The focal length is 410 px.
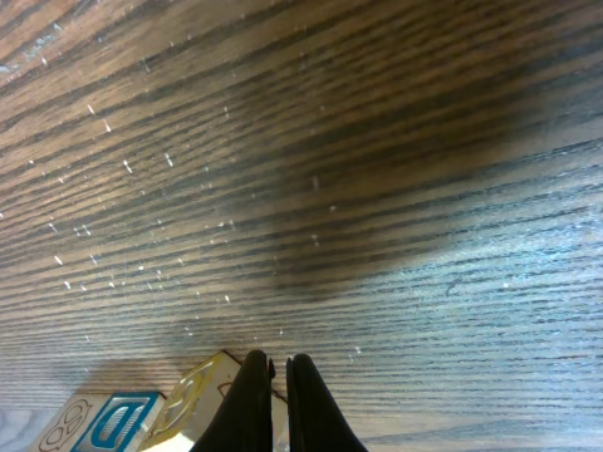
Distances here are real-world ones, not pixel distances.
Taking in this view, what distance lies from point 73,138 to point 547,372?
0.13 m

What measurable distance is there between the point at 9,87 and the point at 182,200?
51mm

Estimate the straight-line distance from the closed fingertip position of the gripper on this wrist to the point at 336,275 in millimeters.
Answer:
25

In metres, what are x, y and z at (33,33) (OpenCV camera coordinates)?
(-0.059, -0.043, 0.087)

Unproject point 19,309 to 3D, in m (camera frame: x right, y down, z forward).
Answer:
(-0.110, 0.033, 0.155)

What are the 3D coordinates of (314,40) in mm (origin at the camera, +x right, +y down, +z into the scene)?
(2, -33, 72)

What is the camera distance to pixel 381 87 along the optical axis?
73 mm

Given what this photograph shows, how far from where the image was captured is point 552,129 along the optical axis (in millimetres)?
69

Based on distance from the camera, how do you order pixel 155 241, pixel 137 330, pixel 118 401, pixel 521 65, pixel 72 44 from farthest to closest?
1. pixel 118 401
2. pixel 137 330
3. pixel 155 241
4. pixel 72 44
5. pixel 521 65

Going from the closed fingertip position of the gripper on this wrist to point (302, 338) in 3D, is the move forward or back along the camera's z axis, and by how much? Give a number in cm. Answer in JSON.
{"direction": "forward", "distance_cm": 2.1}

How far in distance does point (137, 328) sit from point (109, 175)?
2.34 inches

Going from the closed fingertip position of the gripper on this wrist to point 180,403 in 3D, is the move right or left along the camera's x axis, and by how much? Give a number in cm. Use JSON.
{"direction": "left", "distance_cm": 3.5}

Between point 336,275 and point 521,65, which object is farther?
point 336,275

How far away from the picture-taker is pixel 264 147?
0.283 ft

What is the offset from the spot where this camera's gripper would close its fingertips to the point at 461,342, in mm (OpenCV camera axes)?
(42, -6, 5)

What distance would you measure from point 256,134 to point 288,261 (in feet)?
0.11

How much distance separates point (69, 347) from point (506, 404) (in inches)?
6.12

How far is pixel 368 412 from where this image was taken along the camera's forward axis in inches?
4.94

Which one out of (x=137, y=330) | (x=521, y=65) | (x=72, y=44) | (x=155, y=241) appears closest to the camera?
(x=521, y=65)

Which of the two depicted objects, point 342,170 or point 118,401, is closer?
point 342,170

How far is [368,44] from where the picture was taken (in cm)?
7.0

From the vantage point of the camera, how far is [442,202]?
8.2 centimetres

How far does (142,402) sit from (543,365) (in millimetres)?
138

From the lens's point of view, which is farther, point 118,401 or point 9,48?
point 118,401

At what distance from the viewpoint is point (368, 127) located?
78mm

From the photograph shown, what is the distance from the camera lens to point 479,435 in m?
0.12

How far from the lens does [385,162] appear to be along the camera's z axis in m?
0.08
